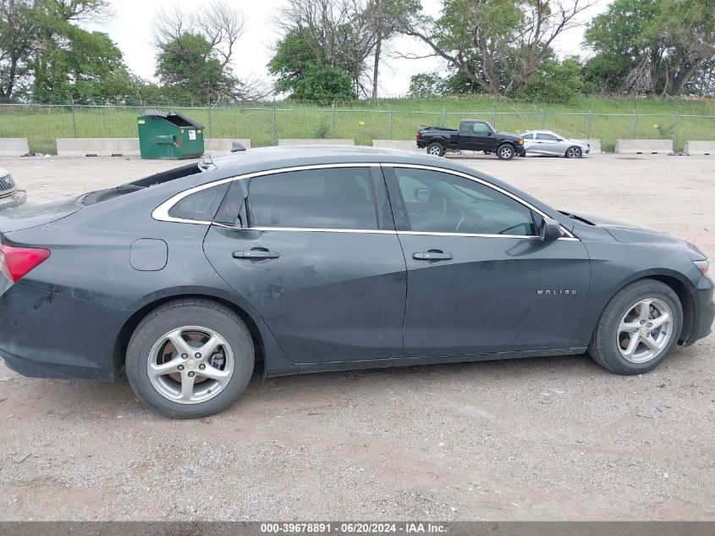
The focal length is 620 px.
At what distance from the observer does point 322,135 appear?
29.9m

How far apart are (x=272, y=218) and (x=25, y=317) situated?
1443mm

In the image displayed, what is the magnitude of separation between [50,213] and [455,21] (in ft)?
173

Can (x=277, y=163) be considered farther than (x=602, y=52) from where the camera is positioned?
No

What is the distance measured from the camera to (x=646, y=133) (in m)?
37.2

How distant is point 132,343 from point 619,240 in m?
3.19

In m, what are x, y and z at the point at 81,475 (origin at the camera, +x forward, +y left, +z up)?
(3.07, 1.37, -1.03)

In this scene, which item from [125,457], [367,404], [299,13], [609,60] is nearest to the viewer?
[125,457]

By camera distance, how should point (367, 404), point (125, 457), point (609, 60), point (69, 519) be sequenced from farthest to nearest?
1. point (609, 60)
2. point (367, 404)
3. point (125, 457)
4. point (69, 519)

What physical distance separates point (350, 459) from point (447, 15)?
54.3m

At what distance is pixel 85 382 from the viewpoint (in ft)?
13.5

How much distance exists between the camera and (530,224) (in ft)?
13.3

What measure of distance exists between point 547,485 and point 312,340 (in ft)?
4.93

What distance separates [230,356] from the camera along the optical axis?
11.7ft

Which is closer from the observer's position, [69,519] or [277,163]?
[69,519]

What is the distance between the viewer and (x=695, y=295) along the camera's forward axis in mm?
4320

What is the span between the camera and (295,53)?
49.0 metres

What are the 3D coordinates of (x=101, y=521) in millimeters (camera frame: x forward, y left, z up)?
(2723, 1124, -1113)

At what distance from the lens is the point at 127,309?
11.0 ft

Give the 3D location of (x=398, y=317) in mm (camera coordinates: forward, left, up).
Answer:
(3770, -253, -299)

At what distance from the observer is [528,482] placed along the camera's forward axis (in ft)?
10.0

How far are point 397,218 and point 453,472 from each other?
1.52 metres
